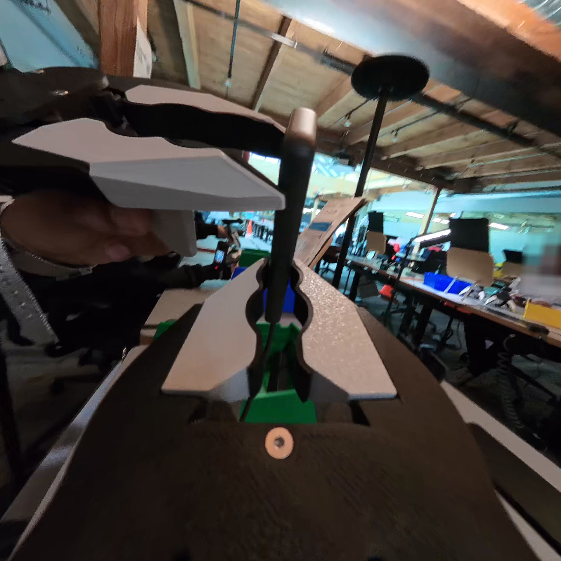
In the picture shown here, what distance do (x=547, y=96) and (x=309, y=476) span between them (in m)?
3.806

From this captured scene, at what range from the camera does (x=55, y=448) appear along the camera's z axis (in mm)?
344

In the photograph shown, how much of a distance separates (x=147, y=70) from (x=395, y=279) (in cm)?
239.9

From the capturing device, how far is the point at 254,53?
3.654m

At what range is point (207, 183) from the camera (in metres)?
0.080

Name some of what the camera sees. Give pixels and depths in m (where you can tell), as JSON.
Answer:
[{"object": "green bin", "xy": [279, 406], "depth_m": 0.326}, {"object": "hub", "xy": [291, 212], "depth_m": 0.093}, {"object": "cable", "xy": [264, 358]}, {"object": "blue bin", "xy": [289, 299]}]

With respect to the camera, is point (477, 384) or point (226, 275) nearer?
point (226, 275)

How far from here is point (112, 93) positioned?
0.118m

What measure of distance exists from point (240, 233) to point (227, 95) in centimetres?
523.0

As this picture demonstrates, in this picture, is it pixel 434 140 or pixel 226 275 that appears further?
pixel 434 140

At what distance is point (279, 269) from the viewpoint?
0.119 m

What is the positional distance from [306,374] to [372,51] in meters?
2.544

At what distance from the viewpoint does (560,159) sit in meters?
4.684

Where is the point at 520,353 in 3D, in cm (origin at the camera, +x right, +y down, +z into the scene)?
(139.7, 42.3, 137.0)

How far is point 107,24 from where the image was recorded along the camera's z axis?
3.940ft

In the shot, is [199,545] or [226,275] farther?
[226,275]

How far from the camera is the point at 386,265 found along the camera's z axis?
2468mm

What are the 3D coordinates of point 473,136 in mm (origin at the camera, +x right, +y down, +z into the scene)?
(3919, -2929, 4772)
